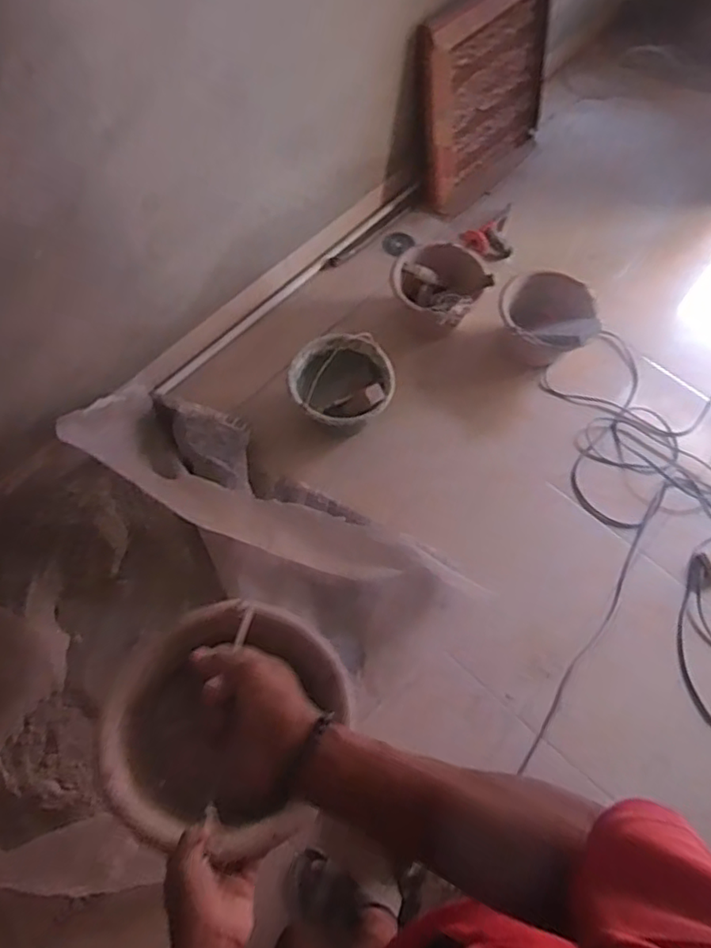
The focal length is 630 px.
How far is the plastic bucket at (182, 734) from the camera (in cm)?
68.9
